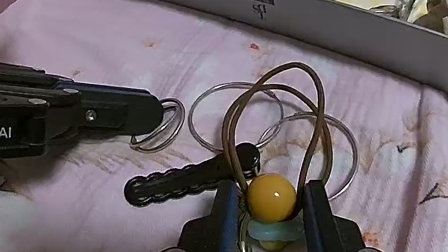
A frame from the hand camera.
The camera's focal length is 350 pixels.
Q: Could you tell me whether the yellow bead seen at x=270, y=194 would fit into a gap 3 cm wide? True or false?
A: true
